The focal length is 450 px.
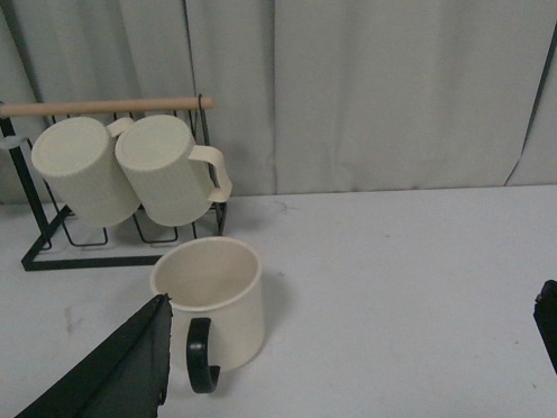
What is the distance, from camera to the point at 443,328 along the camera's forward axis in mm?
430

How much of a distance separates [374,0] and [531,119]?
274mm

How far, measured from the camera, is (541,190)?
25.14 inches

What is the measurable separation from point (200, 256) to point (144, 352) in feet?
1.132

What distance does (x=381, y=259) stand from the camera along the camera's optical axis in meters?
0.526

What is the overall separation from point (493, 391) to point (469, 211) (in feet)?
0.949

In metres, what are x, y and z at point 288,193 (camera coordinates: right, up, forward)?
(0.015, 0.023, 0.661)

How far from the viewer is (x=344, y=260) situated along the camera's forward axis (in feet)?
1.730

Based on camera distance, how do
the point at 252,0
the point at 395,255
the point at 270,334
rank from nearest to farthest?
the point at 270,334 → the point at 252,0 → the point at 395,255

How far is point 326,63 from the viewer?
0.525 meters

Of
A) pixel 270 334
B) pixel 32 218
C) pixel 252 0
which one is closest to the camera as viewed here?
pixel 270 334

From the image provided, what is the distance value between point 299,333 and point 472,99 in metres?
0.361

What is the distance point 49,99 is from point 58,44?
0.080m

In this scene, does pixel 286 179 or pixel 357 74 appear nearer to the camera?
pixel 357 74

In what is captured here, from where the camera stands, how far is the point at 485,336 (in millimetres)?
419

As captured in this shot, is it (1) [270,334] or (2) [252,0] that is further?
(2) [252,0]

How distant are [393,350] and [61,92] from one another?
0.487 metres

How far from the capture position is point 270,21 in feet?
1.650

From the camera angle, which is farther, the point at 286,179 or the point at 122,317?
the point at 286,179

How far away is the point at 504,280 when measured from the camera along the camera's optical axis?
48.3 centimetres

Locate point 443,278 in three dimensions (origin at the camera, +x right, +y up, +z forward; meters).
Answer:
(0.184, -0.077, 0.492)

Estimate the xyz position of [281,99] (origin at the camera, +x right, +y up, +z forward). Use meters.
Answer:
(0.004, 0.137, 0.556)

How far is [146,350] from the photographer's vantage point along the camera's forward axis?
0.087 metres
